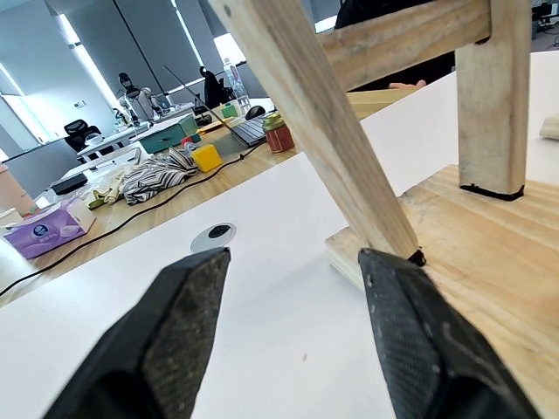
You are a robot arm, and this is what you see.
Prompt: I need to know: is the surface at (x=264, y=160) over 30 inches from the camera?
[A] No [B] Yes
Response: A

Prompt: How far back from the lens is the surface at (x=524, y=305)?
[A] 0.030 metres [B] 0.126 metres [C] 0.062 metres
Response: B

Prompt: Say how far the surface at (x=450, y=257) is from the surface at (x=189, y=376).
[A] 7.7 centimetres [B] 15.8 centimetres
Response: B

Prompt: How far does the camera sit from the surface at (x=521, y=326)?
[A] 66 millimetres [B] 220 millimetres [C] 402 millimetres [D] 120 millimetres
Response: D

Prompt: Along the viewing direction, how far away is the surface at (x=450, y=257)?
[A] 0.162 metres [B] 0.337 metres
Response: A

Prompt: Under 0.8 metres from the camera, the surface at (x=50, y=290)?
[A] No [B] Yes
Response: B

